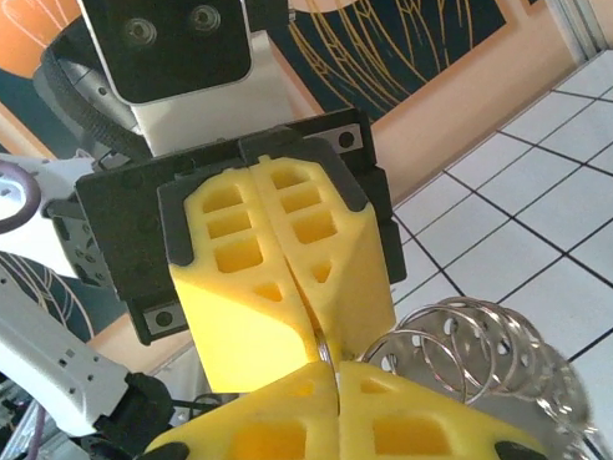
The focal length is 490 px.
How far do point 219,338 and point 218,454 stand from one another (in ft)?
0.155

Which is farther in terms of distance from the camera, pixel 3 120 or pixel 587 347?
pixel 3 120

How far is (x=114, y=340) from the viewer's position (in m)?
0.833

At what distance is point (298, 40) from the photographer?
703mm

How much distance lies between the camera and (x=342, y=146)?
0.587 feet

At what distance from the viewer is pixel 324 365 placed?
89mm

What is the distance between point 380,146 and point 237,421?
0.732 meters

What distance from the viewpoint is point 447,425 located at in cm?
6.9

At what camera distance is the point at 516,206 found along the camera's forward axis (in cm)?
56.1

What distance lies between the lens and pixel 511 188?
0.593 meters

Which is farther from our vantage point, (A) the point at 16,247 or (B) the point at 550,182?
(B) the point at 550,182

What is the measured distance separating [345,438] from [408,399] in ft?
0.046

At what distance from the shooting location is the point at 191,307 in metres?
0.112

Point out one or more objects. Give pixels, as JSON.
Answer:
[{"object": "keyring", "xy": [328, 350]}]

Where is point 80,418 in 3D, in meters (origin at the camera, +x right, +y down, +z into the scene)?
(-0.204, 0.169, 0.459)

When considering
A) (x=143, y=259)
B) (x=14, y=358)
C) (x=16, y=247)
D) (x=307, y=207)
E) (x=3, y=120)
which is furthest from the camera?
(x=3, y=120)

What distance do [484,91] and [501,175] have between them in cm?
19.8

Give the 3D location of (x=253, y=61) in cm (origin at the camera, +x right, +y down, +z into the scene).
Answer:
(-1.7, -5.3, 15.4)
